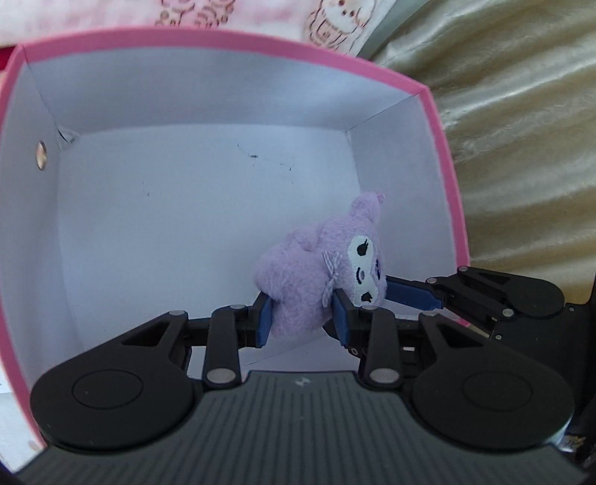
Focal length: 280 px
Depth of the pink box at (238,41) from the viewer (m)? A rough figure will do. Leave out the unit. 0.12
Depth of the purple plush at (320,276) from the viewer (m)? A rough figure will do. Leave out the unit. 0.14
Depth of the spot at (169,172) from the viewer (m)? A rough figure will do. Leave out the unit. 0.19
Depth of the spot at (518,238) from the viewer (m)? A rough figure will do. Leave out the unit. 0.38
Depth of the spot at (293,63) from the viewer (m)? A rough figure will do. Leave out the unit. 0.15
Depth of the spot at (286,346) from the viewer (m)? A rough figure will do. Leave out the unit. 0.23
